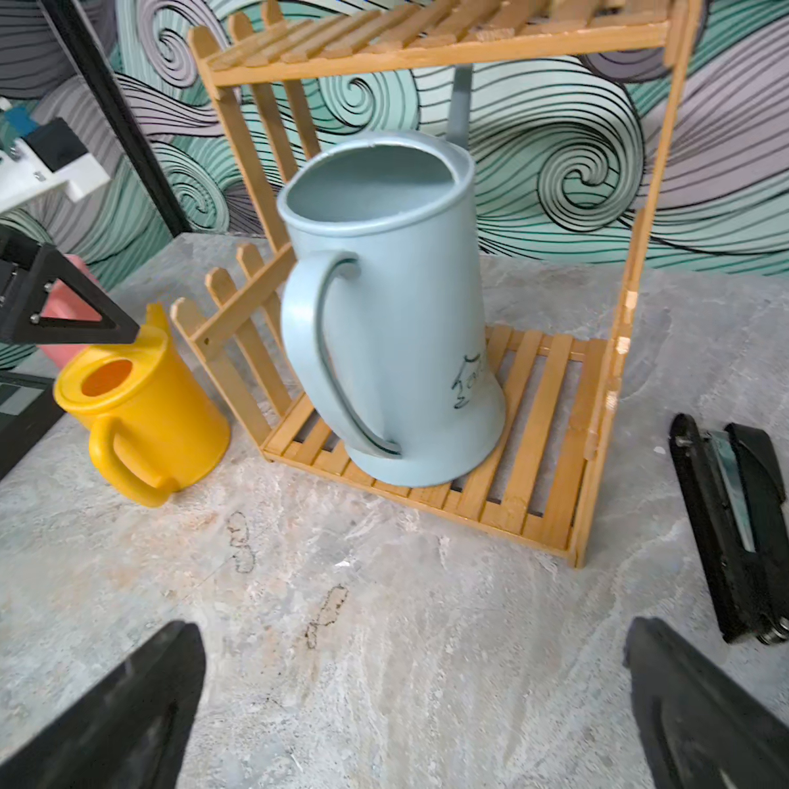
Relative to the gripper, the yellow can is on the left.
I can touch the shelf rack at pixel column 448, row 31 with my fingertips by moving 2 centimeters right, 14 centimeters up and 22 centimeters forward.
Along the gripper's pointing direction, the black stapler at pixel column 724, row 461 lies ahead of the fingertips by 21 centimeters.
To line the gripper up with the black stapler, it needs to move 23 centimeters right.
The z-distance from the camera to the yellow can is 35 centimeters.
